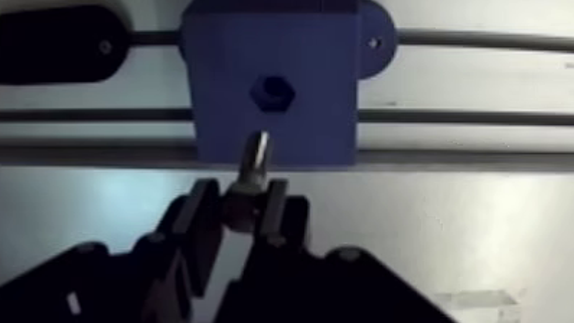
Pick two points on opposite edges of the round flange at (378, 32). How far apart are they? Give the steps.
Real size ≈ 3.8 cm
Endpoints: (378, 3), (379, 72)
Size in pixels = √((379 - 378)² + (72 - 3)²) = 69 px
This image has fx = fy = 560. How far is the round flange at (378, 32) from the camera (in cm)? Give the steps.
Depth = focal length · real size / size in pixels = 560 · 3.8 / 69 = 30.8 cm
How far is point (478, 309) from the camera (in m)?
0.40
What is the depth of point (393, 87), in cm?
31.5
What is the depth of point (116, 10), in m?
0.29
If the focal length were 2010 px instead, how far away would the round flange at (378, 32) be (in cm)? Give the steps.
Depth = focal length · real size / size in pixels = 2010 · 3.8 / 69 = 110.7 cm
